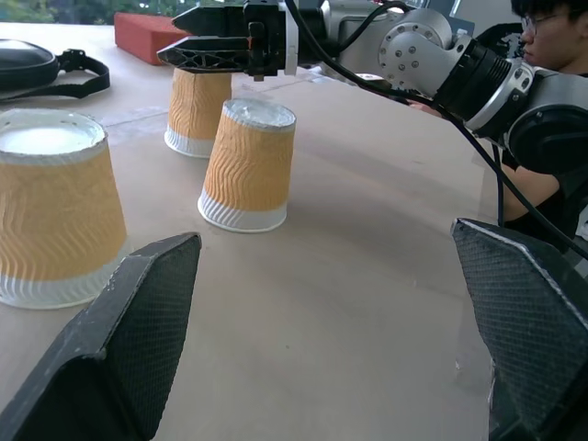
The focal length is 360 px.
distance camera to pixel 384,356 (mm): 206
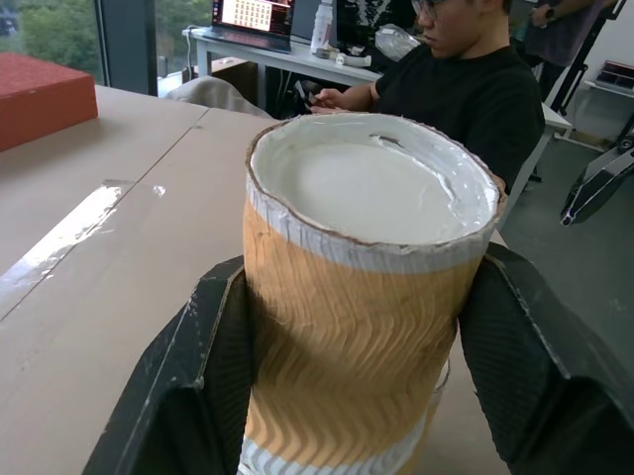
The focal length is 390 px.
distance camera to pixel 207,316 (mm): 69
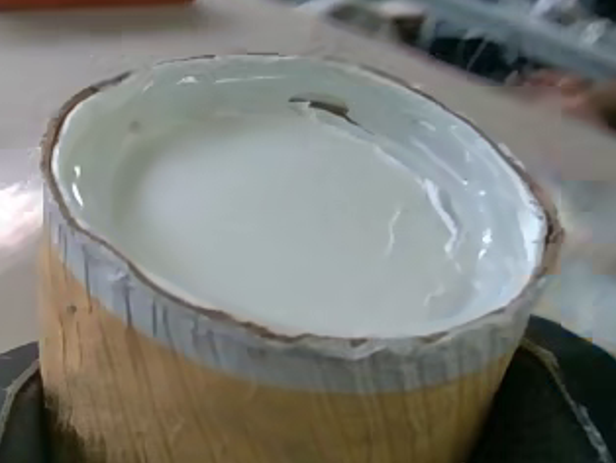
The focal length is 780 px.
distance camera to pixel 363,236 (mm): 83
